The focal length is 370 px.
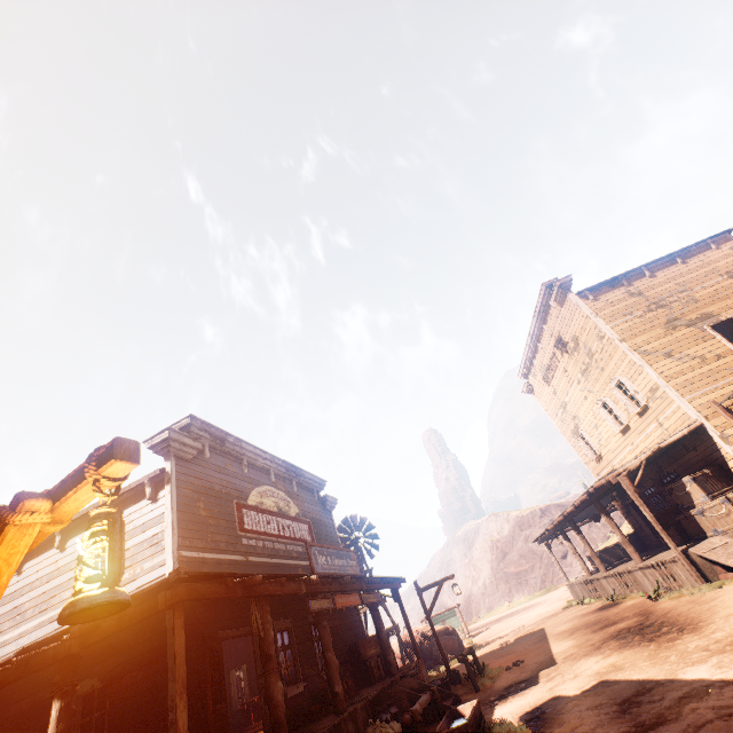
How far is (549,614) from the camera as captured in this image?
21297 millimetres

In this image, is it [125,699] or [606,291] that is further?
[606,291]

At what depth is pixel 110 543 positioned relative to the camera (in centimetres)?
153

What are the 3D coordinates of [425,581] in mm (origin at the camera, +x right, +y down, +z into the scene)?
(11889, 43286, 73875)

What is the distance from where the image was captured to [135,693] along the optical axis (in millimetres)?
7195

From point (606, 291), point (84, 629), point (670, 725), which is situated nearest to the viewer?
point (670, 725)

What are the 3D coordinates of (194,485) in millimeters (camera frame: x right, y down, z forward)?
(-4791, 3295, 10188)

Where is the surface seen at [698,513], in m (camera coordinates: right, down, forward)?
(10.66, 4.73, 11.78)

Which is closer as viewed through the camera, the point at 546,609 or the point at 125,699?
the point at 125,699

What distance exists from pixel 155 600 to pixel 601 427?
2063 cm

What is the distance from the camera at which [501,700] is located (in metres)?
8.64

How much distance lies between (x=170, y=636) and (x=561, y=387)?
21.3m

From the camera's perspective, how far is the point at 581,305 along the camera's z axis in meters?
16.9

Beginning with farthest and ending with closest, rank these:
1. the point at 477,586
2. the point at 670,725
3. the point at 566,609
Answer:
the point at 477,586 → the point at 566,609 → the point at 670,725

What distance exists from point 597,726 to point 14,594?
13.2 m

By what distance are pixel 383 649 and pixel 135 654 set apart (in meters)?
7.56

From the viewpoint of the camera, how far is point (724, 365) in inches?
555

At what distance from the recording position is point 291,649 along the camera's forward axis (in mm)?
10578

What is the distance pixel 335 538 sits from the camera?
55.3 ft

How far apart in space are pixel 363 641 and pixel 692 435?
1432 cm

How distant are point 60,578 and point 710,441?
20.6 meters

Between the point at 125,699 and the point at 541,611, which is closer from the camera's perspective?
the point at 125,699

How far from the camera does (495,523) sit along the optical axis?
2447 inches
